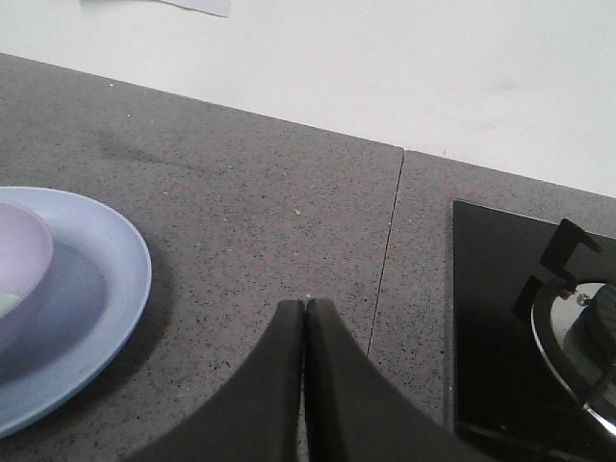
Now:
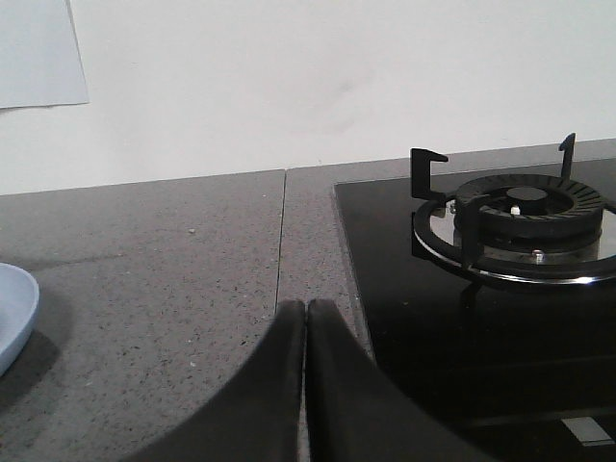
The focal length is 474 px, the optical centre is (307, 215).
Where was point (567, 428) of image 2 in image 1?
out of view
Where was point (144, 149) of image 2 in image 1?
[268, 82]
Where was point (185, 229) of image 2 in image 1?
[290, 206]
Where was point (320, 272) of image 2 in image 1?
[417, 331]
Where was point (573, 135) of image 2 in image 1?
out of view
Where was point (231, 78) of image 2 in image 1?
[384, 38]
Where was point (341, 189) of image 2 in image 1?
[459, 209]
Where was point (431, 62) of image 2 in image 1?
out of view
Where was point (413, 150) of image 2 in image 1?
[564, 221]
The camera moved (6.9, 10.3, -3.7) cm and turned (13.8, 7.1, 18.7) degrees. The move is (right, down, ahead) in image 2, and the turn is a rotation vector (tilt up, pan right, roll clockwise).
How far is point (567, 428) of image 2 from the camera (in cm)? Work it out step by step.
Match in image 1: out of view, so can't triangulate
Depth by eye: about 22.1 cm
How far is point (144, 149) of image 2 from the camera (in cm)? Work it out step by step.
Match in image 1: (268, 82)
Lens distortion: small
Without the rotation = (268, 82) rotated by (-13.8, -7.1, -18.7) degrees = (189, 225)
Disparity in y = 225 - 149 = 76 px
Pixels from centre = 225 - 215 = 10 px
Depth = (focal length * move down - pixels from centre * move ahead) / disparity = (474 * 10.3 - 10 * (-3.7)) / 76 = (4882.2 - (-37)) / 76 = 4919.2 / 76 = 64.7 cm
